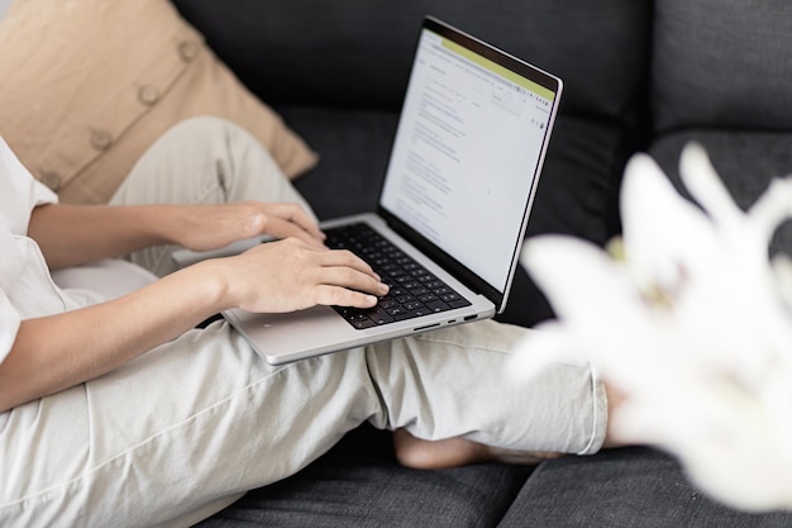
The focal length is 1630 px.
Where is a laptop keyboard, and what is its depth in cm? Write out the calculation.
Pixel: (394, 274)
Edge pixels: (325, 229), (437, 312)
Apparent size = √((437 - 325)² + (312 - 229)²) = 139 px
Physical size ≈ 12.0 cm
Distance = focal length × physical size / apparent size = 1630 × 12.0 / 139 = 140.7 cm
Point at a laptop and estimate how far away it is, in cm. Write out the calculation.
Pixel: (434, 203)
Edge pixels: (335, 351), (525, 62)
Apparent size = √((525 - 335)² + (351 - 62)²) = 346 px
Physical size ≈ 30.0 cm
Distance = focal length × physical size / apparent size = 1630 × 30.0 / 346 = 141.3 cm
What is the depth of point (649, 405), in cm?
140.8
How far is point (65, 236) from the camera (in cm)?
146.7
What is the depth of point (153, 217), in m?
1.472
